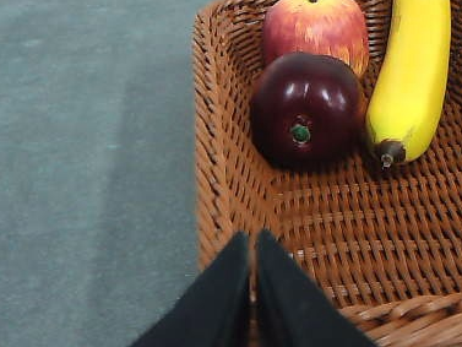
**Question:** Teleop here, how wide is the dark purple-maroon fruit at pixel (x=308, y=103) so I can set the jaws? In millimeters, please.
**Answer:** 62 millimeters

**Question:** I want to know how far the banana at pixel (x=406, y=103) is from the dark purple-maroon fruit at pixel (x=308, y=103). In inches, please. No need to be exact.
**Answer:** 2 inches

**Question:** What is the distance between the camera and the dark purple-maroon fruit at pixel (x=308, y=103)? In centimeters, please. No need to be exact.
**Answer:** 29 centimeters

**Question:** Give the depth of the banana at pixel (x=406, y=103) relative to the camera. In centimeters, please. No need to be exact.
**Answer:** 30 centimeters

